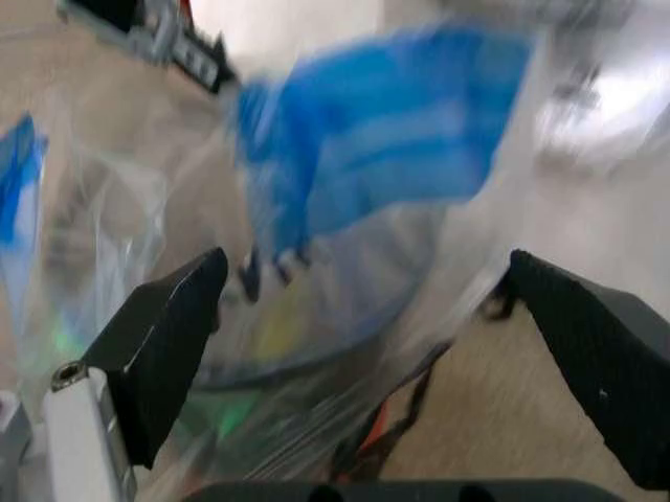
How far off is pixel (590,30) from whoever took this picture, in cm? Estimated at 31.5 centimetres.
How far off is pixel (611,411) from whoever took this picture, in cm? Estimated at 7.9 centimetres.
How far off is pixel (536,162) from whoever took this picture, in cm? Estimated at 40.3 centimetres.
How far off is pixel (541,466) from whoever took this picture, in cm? Estimated at 36.9 centimetres.
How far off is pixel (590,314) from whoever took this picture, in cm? Estimated at 8.4 centimetres.
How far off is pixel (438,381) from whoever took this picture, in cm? Estimated at 43.6 centimetres.
